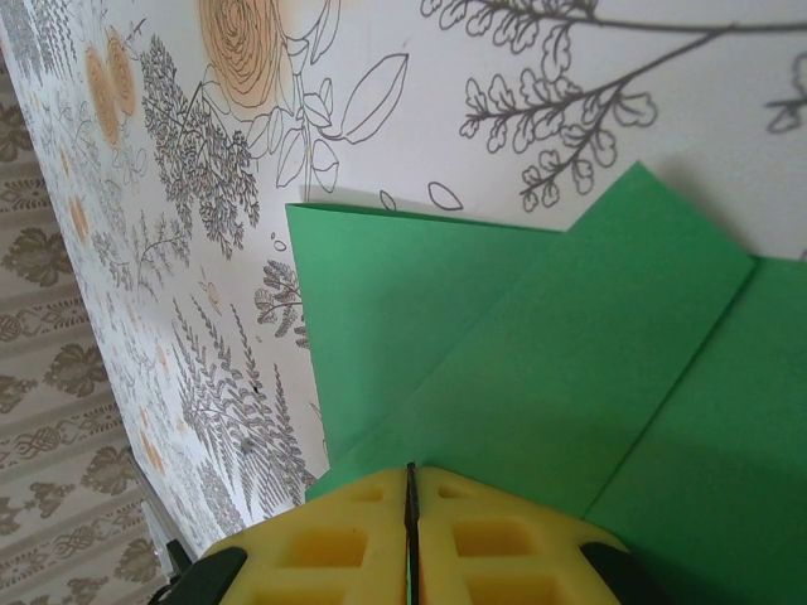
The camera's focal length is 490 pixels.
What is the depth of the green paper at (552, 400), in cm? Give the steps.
Real span ≈ 2.5 cm
Endpoints: (476, 324), (616, 464)
Span in pixels = √((616 − 476)² + (464 − 324)²) = 198 px
Depth = focal length × real span / span in pixels = 490 × 2.5 / 198 = 6.2 cm
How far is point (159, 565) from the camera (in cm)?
68.4
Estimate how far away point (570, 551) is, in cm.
6.1
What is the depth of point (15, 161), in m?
0.539
